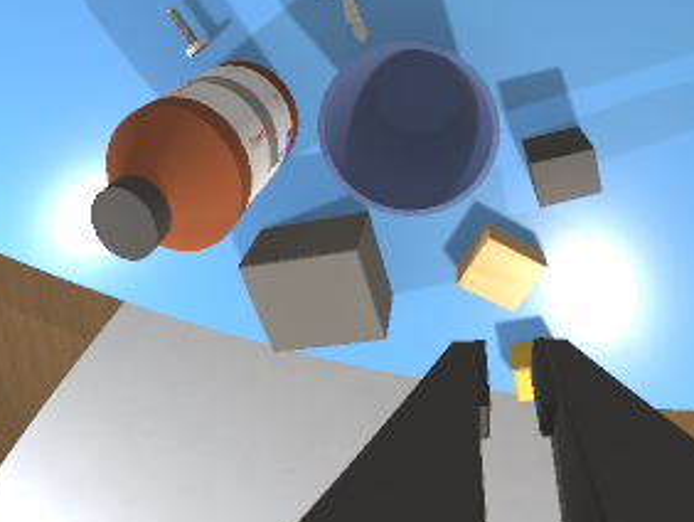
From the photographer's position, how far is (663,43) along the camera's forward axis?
261 millimetres

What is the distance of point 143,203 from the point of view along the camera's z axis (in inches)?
7.94

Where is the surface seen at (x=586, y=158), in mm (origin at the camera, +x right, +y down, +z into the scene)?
(119, -49, 264)

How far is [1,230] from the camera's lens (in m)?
0.41

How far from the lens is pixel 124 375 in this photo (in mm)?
758

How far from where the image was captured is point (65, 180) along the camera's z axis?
374 mm

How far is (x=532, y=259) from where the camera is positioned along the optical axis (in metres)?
0.32

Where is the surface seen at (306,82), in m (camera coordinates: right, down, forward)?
(-0.024, -0.098, 0.310)

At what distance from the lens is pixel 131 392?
73.5cm

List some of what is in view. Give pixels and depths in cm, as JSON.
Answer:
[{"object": "bottle", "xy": [193, 161], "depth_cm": 22.3}, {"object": "cup", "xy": [409, 129], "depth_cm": 30.9}, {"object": "block", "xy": [562, 166], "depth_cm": 26.8}]

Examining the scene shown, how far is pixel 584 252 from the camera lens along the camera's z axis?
333mm
